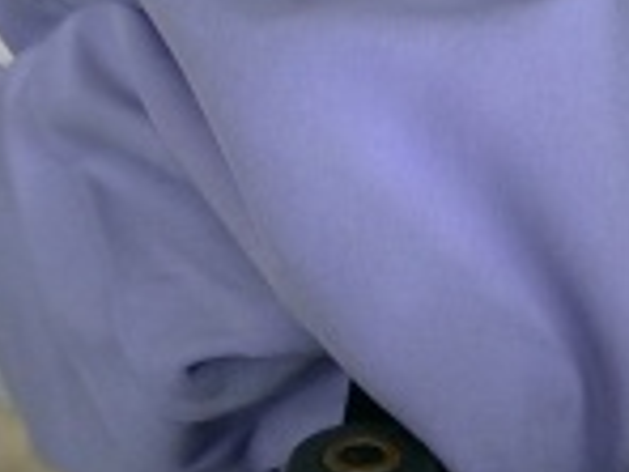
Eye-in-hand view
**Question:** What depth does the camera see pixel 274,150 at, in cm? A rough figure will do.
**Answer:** 9

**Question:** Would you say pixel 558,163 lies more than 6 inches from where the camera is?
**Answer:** no

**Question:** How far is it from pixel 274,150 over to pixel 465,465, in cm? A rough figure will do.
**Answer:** 3

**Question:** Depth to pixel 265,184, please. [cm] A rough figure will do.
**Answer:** 9

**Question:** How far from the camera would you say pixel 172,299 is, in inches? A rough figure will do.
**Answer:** 4

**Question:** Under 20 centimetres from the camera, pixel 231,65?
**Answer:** yes

